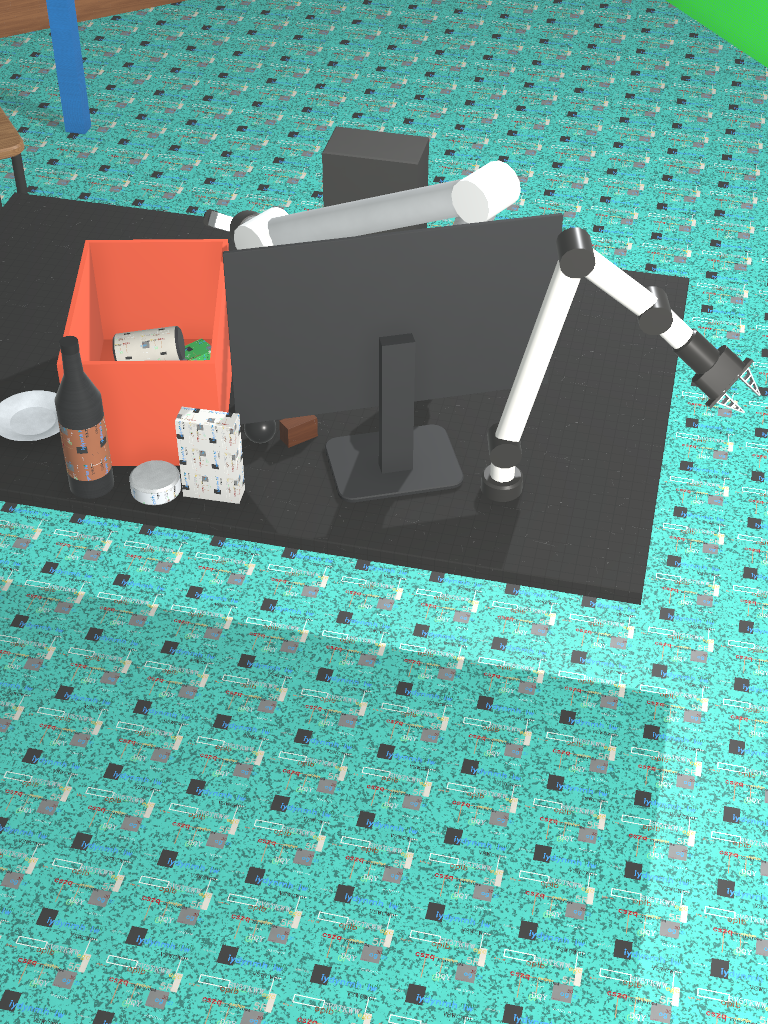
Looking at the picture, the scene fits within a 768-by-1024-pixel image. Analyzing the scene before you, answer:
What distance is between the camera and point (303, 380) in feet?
8.292

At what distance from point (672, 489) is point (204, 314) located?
139.5 cm

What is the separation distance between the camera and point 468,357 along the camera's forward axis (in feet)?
8.429

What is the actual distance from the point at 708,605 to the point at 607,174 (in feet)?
6.301

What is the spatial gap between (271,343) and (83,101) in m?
2.902

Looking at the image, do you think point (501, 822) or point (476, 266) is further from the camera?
point (501, 822)

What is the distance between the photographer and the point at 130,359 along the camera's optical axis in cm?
281.7

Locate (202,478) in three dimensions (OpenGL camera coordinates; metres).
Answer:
(-0.305, 0.056, -2.595)

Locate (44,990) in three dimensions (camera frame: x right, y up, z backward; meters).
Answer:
(-0.610, -0.859, -2.773)

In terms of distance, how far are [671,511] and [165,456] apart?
1.507 m

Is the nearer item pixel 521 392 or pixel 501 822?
pixel 521 392

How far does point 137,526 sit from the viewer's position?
12.094ft

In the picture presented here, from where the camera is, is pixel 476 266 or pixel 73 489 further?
pixel 73 489

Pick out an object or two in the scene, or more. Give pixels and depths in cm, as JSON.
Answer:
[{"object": "monitor", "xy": [386, 336], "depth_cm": 250.2}, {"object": "can", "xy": [149, 345], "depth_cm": 280.7}]

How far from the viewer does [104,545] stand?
3637mm

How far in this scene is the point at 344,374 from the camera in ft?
8.324

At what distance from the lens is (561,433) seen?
108.73 inches

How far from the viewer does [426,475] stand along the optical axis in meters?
2.660
